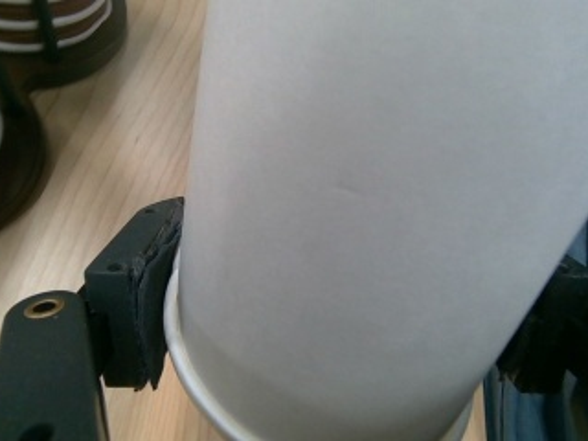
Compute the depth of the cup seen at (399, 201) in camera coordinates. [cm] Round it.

About 5 cm.

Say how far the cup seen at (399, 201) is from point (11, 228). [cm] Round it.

About 18 cm.

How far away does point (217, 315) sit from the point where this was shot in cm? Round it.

About 6 cm.

